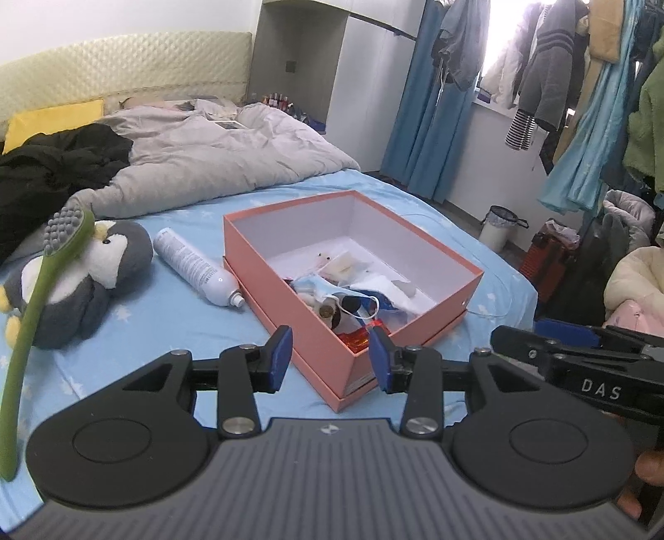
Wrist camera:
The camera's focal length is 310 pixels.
I want to know how far the penguin at (83, 283) is from the camera. Use cm.
36.8 centimetres.
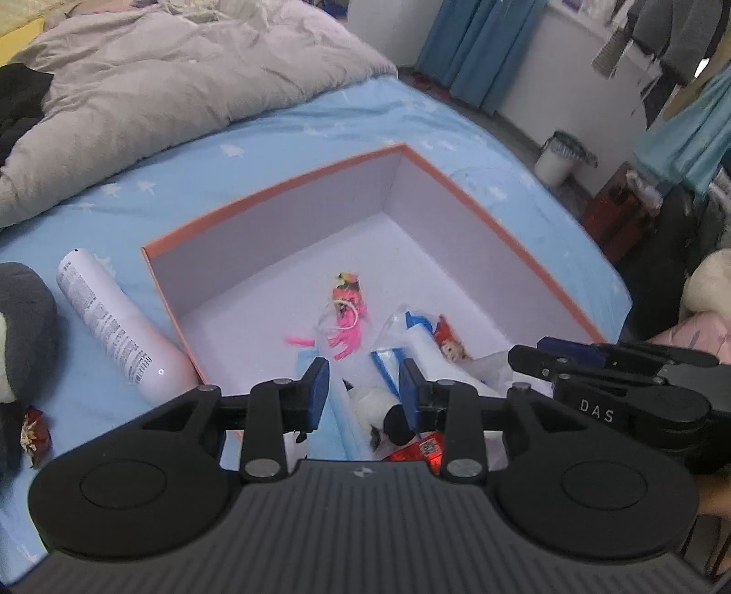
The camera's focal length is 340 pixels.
I want to know how far pixel (296, 161) is from the camera. Use cm.
47.6 centimetres.
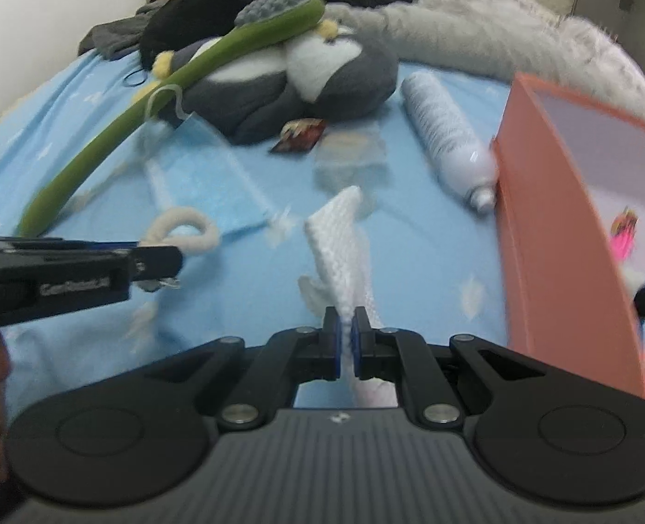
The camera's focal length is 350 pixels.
I want to know how far the salmon-pink box at (564, 242) is from the camera. Use cm.
17.0 centimetres.
